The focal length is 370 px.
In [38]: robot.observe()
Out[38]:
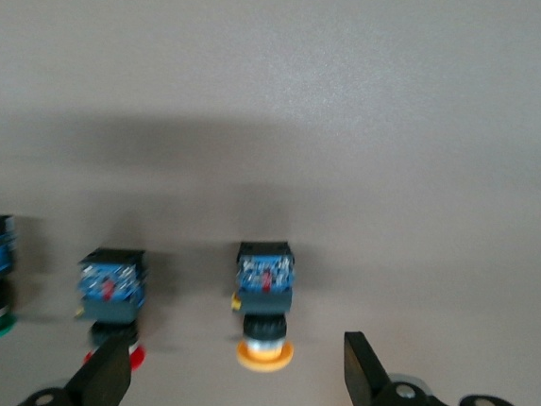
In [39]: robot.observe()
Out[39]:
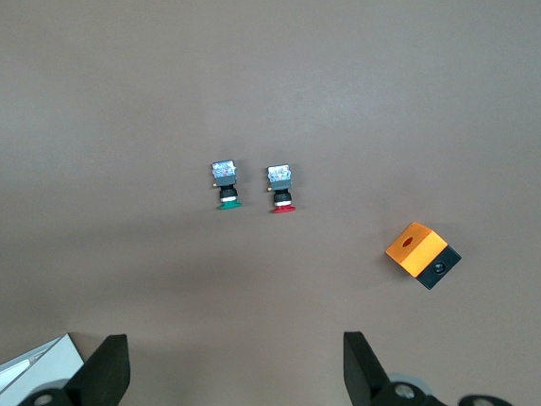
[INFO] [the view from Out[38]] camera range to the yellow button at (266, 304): 0.233 m
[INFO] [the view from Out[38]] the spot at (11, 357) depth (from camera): 0.264 m
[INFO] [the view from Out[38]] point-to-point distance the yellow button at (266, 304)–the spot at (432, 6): 0.209 m
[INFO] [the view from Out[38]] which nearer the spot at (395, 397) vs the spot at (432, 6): The spot at (395, 397)
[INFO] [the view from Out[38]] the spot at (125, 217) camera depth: 0.244 m
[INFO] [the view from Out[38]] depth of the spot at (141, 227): 0.246 m
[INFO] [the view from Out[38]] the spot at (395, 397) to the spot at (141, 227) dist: 0.193 m
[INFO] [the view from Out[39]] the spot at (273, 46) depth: 0.587 m
